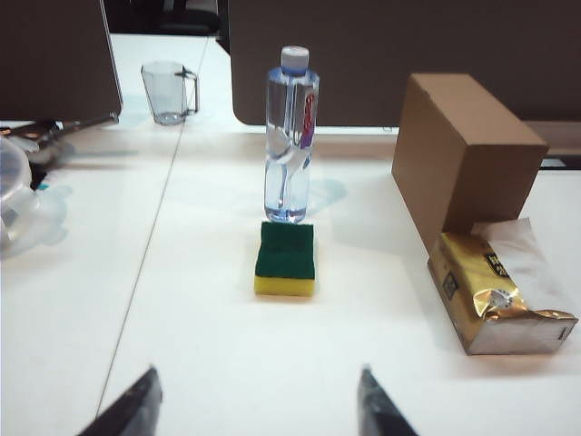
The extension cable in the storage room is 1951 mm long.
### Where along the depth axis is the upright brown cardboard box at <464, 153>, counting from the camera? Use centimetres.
44.8

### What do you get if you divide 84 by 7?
Dividing 84 by 7 gives 12.

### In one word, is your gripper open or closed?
Open

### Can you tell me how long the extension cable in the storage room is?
The extension cable in the storage room is 1951 mm long.

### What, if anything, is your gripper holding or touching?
My gripper isn't holding or touching anything.

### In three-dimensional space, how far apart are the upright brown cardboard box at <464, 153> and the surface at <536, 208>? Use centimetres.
30.1

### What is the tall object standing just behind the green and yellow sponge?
It is a clear plastic bottle with a white cap.

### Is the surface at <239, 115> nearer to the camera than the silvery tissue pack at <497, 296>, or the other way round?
silvery tissue pack at <497, 296>

